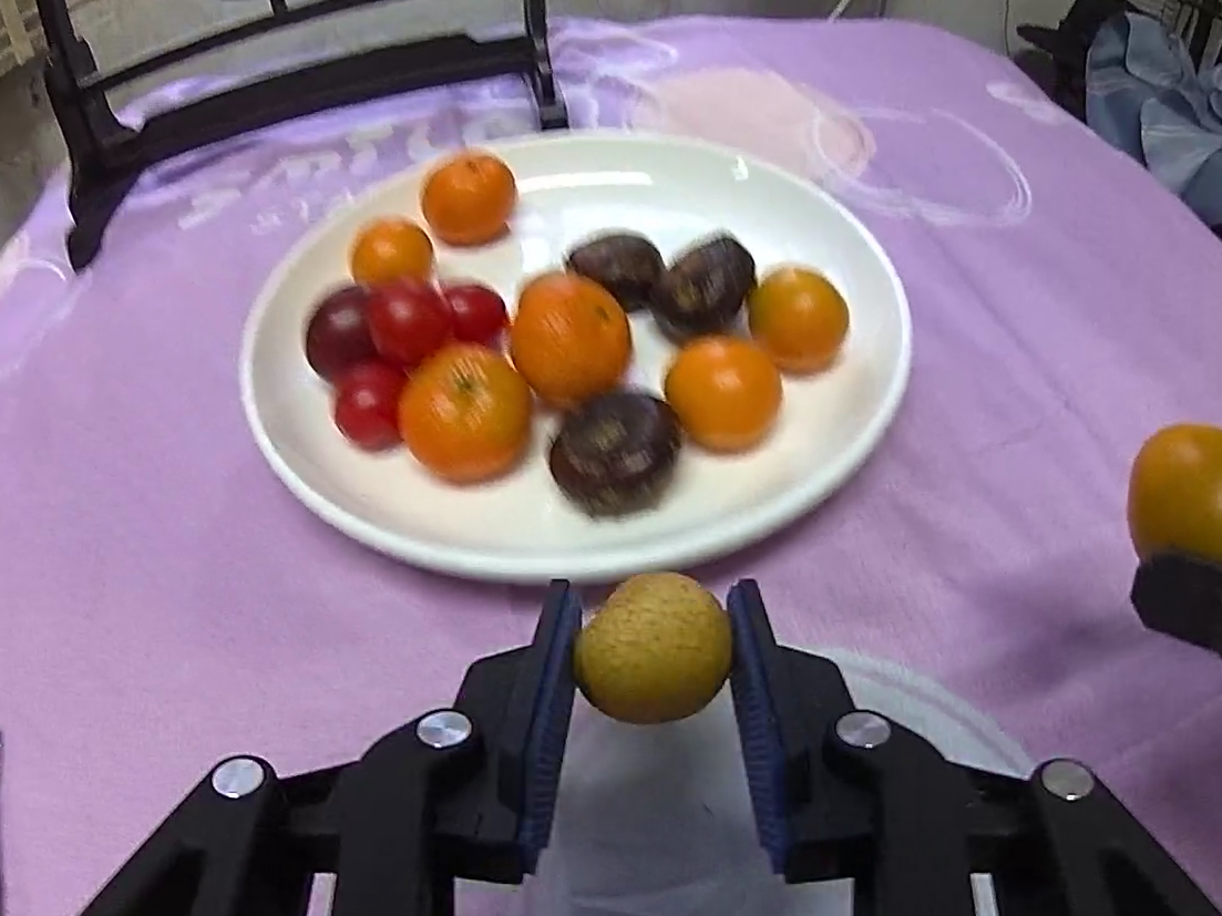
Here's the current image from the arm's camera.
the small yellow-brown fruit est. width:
2.7 centimeters
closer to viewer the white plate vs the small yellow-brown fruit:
the small yellow-brown fruit
